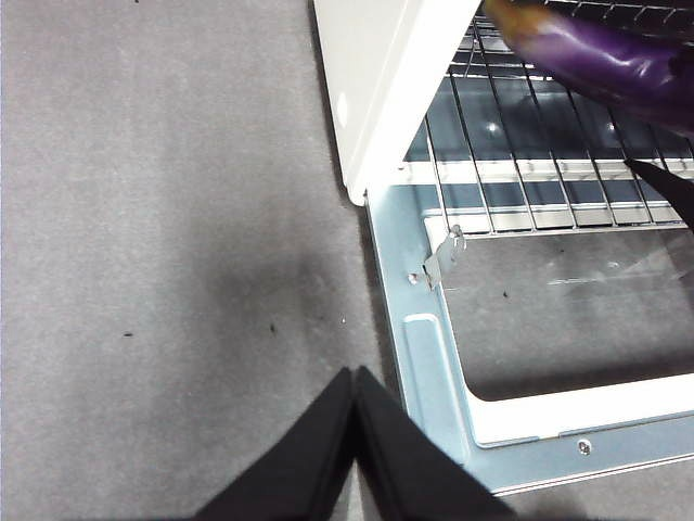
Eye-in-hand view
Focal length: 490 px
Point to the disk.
Not in view

